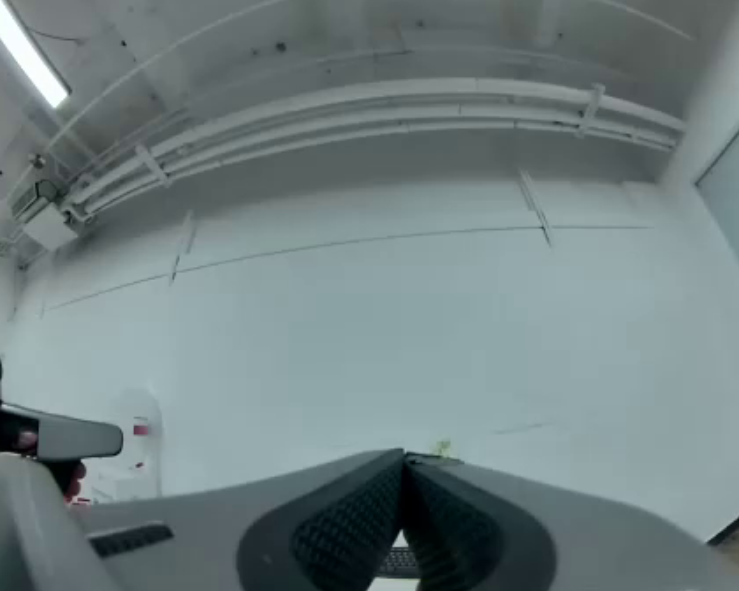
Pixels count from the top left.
Tell me the distance from the viewpoint to pixel 530,182. (in feet)
Answer: 5.4
From this vantage point, how far off is pixel 263,152, in feet?
Answer: 5.7
Depth estimate for pixel 190,430, please. (in feet)
Answer: 4.3
How far is pixel 486,415 from where the picture was taken, in feet?
Answer: 3.5
camera-to-pixel 398,182 minus camera-to-pixel 308,391, in feet?
Answer: 2.0
From this vantage point, how far off is pixel 417,94, in feet?
Answer: 4.6
